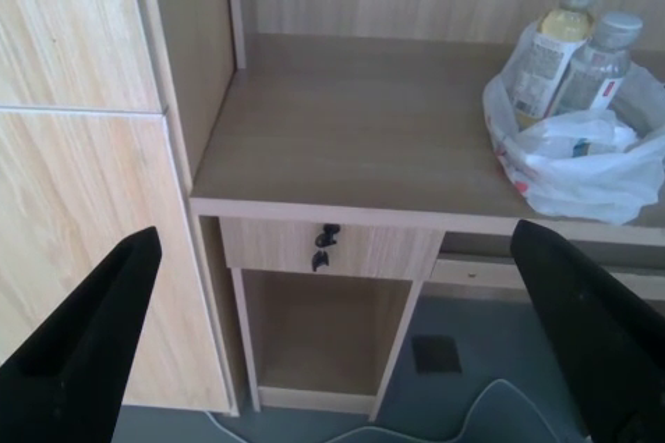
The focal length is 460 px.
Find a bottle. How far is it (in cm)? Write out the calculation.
Position in the image: (600, 63)
Opposite edges: (575, 56), (622, 79)
Apparent size = sqrt((622 - 575)**2 + (79 - 56)**2) = 52 px
Actual size ~ 5.5 cm
Depth = focal length * actual size / apparent size = 460 * 5.5 / 52 = 48.7 cm
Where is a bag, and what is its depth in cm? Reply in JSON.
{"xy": [600, 185], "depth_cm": 51.1}
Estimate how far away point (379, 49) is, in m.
0.792
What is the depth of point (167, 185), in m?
0.541
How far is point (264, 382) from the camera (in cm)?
100.0
